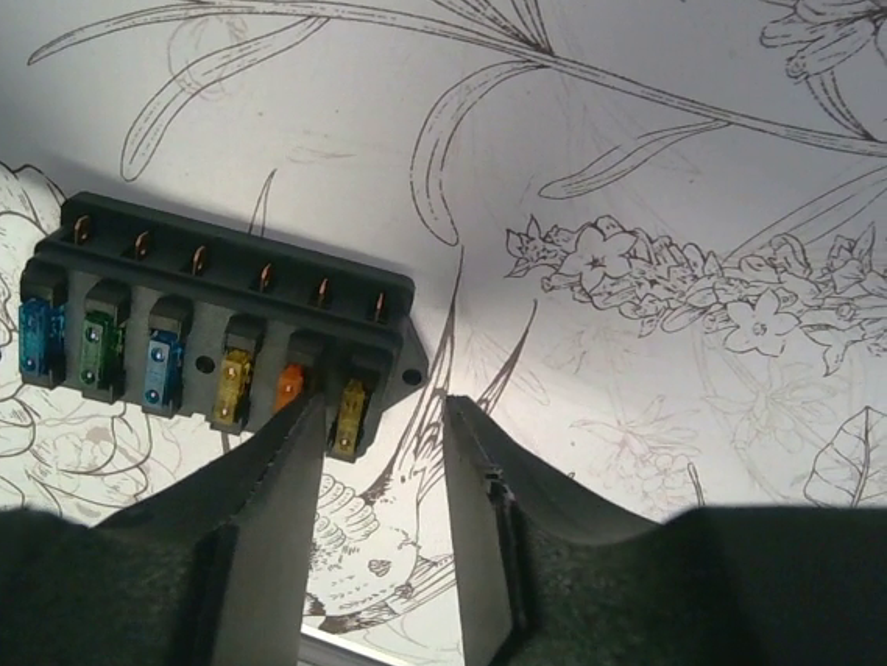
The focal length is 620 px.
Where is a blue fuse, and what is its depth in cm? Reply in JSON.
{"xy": [172, 314], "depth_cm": 14.2}
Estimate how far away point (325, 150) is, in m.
0.154
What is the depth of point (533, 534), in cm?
6.9
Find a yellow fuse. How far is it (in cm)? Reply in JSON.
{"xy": [237, 362], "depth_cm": 14.4}
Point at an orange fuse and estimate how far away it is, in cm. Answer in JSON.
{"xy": [292, 378], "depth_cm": 14.6}
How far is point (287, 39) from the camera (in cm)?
14.3
